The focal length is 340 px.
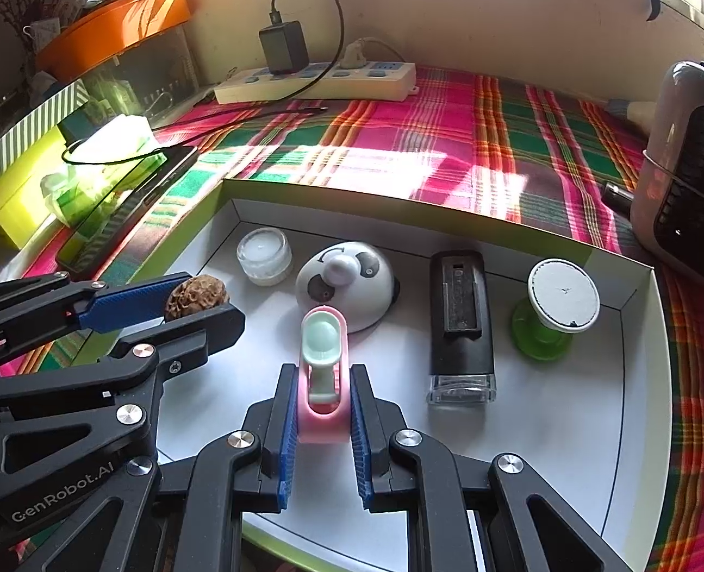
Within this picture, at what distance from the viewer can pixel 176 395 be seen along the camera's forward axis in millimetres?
137

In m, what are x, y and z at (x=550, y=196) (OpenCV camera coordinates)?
(0.140, -0.062, 0.198)

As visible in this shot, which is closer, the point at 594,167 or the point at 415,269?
the point at 415,269

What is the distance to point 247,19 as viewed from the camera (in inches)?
14.75

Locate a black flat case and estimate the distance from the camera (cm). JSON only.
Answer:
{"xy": [462, 318], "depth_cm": 12.4}

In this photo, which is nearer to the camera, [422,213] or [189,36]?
[422,213]

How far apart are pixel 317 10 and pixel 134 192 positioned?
347 mm

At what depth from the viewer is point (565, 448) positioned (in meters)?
0.105

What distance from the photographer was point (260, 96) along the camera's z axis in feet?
1.166

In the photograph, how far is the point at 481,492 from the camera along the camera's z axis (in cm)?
6.4

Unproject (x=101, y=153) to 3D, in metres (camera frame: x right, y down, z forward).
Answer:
(-0.250, -0.138, 0.249)

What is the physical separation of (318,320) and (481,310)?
0.210 feet

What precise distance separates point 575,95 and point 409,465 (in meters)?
0.482

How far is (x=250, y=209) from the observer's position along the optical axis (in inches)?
7.64

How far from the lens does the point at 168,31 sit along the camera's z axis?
34.0cm

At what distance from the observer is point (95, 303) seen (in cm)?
10.5

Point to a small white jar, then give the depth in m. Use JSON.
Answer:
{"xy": [263, 253], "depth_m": 0.162}

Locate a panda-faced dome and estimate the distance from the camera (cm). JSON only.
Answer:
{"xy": [348, 285], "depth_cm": 14.3}

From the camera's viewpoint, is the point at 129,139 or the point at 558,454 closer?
the point at 558,454

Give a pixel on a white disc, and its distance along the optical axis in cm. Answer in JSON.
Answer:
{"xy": [559, 307], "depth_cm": 11.0}

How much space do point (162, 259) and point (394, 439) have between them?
14.3 centimetres
